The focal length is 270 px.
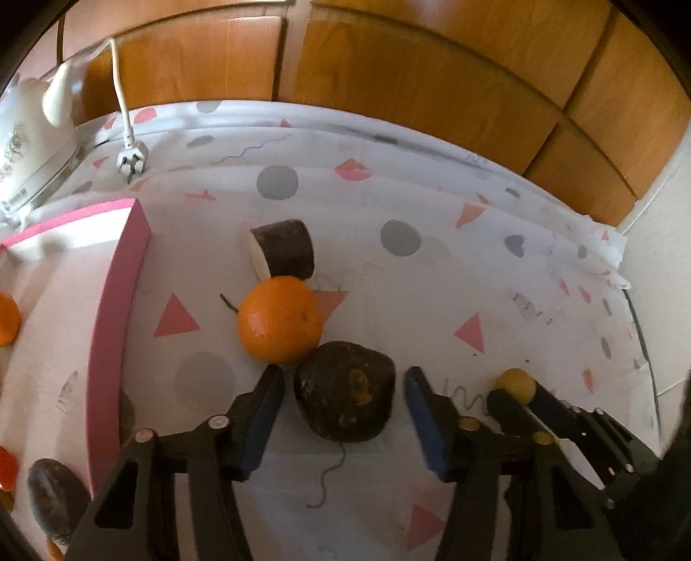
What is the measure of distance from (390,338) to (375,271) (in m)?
0.046

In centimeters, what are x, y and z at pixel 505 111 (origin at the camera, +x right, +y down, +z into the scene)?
(22.0, -25.5, 23.9)

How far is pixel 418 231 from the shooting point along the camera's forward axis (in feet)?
0.646

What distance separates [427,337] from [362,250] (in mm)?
71

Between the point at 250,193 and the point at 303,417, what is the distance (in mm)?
155

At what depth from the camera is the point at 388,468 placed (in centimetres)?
11.0

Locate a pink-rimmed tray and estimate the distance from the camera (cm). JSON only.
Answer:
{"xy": [115, 302], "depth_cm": 9.5}

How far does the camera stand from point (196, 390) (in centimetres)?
10.7

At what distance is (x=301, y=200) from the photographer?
0.184m

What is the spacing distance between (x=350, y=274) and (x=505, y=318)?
0.128 metres

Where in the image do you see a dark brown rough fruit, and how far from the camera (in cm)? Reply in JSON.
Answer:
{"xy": [346, 391], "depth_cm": 10.3}

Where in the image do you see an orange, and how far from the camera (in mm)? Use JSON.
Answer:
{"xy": [280, 319], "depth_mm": 105}

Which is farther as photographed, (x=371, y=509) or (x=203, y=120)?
(x=203, y=120)

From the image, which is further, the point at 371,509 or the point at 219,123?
the point at 219,123

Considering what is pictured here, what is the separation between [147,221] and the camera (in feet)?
0.436

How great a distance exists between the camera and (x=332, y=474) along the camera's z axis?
0.103 metres

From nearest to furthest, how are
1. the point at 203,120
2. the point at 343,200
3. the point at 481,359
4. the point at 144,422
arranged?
1. the point at 144,422
2. the point at 481,359
3. the point at 343,200
4. the point at 203,120

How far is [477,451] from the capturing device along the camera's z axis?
61mm

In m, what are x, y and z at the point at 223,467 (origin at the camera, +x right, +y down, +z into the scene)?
(-0.034, 0.047, 0.059)

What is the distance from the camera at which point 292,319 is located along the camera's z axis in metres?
0.108
